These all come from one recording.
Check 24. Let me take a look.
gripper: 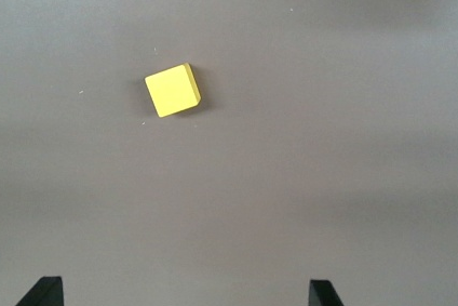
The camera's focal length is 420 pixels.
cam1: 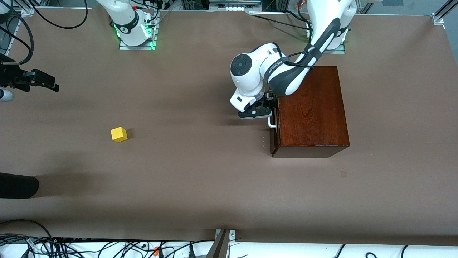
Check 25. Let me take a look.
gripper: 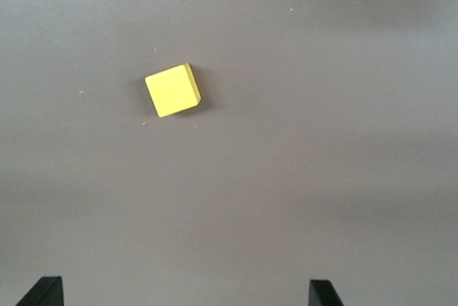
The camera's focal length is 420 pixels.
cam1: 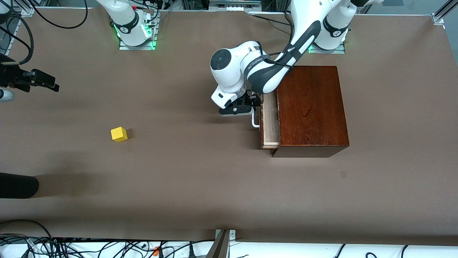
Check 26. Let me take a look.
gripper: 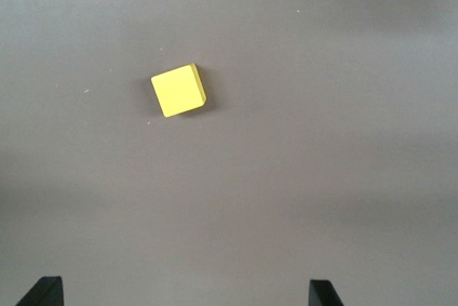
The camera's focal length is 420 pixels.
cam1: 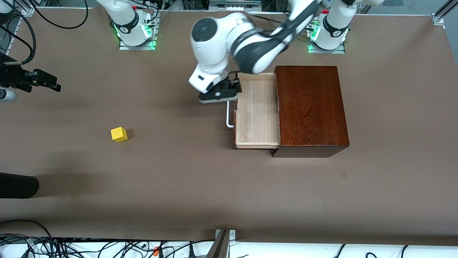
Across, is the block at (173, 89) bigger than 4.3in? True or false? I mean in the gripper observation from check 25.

False.

